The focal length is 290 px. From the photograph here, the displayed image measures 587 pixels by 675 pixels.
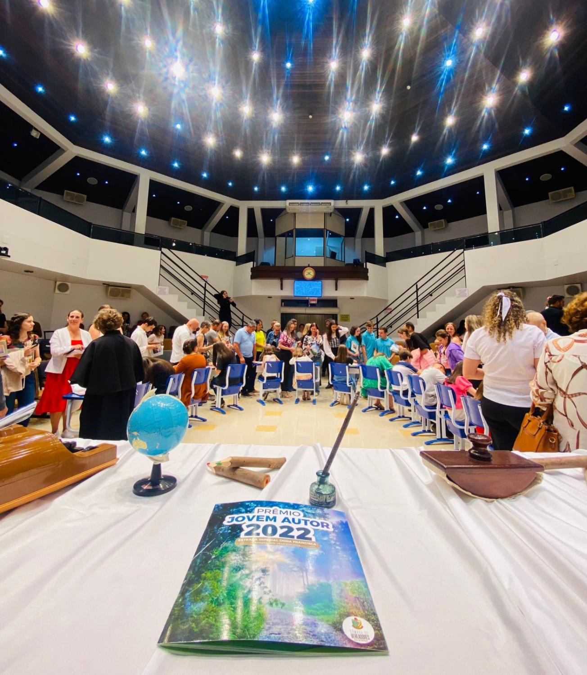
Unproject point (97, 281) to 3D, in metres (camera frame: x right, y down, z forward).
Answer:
(-6.19, -1.76, 9.10)

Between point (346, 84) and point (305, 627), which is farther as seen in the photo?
point (346, 84)

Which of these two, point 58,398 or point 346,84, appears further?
point 346,84

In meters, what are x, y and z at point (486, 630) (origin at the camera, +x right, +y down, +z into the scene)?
(0.29, 0.43, 0.42)

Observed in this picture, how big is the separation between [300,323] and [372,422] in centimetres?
880

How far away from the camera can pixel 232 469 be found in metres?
0.90

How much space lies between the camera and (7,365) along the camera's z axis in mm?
3037

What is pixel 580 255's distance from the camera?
268 inches

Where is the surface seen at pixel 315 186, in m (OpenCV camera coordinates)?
(0.84, -5.72, 10.90)

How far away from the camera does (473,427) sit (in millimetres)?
2697

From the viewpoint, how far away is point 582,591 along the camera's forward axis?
48 cm

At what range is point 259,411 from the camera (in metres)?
4.79

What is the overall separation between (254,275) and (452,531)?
1069 centimetres

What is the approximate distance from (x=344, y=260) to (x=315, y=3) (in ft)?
27.1

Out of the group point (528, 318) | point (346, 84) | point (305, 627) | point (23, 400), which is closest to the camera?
point (305, 627)

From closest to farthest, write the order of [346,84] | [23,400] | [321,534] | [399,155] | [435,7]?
[321,534]
[23,400]
[435,7]
[346,84]
[399,155]

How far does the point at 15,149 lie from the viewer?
8.16 meters

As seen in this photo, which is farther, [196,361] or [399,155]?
[399,155]

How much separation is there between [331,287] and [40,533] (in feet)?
35.1

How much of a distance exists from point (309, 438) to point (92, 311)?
993cm

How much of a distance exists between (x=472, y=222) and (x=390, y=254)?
4290 mm

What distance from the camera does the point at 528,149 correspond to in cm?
830

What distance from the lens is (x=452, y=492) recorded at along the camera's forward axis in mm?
783
